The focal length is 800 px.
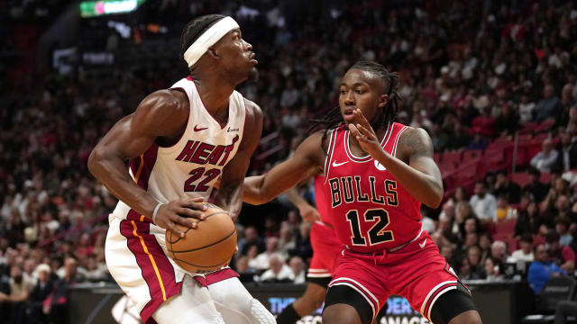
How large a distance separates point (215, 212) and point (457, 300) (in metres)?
1.46

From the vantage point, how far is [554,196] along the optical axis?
1052cm

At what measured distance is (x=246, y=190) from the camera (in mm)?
5008

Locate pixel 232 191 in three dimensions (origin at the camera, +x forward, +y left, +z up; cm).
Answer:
(448, 32, -16)

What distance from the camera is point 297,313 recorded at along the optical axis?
7.44 metres

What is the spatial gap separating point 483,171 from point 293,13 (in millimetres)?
11069

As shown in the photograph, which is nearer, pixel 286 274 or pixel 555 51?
pixel 286 274

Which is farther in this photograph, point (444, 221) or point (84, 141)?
point (84, 141)

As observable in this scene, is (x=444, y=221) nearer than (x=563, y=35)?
Yes

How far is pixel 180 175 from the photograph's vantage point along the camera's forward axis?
13.6 ft

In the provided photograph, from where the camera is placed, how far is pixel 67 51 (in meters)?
28.5

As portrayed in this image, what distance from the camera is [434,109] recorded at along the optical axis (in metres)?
14.3

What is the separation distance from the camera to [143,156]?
163 inches

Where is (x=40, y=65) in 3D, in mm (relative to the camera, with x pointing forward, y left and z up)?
(28859, 9001, 3512)

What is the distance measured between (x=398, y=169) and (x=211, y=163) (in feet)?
3.24

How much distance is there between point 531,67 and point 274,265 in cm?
598

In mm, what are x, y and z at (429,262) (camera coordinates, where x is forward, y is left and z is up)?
(4535, -804, -572)

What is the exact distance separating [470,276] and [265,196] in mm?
4868

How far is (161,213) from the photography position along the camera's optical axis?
377 cm

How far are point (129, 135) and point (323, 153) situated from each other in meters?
1.34

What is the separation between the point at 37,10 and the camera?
29219 millimetres

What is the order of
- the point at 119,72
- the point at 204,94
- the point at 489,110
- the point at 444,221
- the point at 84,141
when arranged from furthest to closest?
the point at 119,72 > the point at 84,141 > the point at 489,110 > the point at 444,221 > the point at 204,94

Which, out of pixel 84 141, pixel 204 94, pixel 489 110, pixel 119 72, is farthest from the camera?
pixel 119 72
